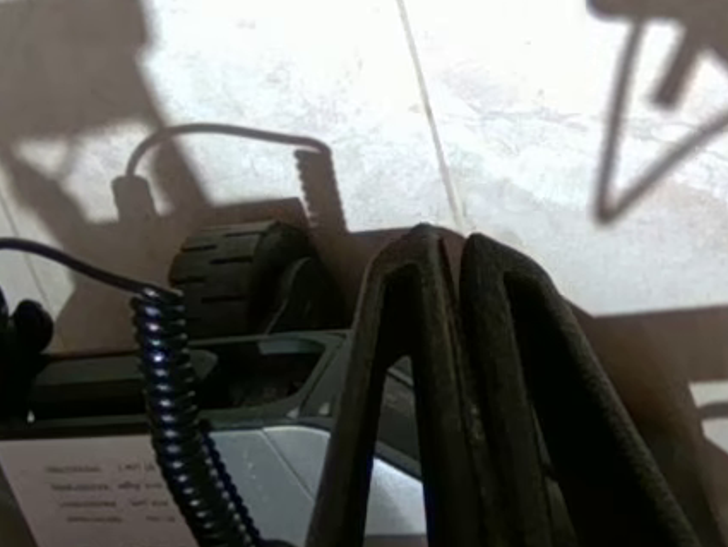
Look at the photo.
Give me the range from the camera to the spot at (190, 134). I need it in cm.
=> About 68.6 cm.
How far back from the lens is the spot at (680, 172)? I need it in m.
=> About 0.617 m.
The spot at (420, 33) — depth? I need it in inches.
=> About 24.4 in.
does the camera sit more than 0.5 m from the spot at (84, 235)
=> Yes.
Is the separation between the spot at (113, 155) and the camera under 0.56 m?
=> No.
